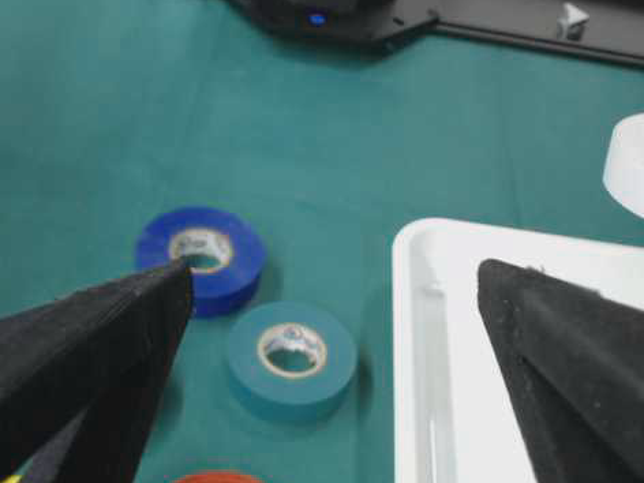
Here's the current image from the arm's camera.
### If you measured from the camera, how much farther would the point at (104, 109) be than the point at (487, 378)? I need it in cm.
About 12.2 centimeters further away.

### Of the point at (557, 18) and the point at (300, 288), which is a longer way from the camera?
My answer is the point at (557, 18).

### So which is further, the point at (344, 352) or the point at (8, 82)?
The point at (8, 82) is the farther one.

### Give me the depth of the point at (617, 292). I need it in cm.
It's about 53.8 centimeters away.

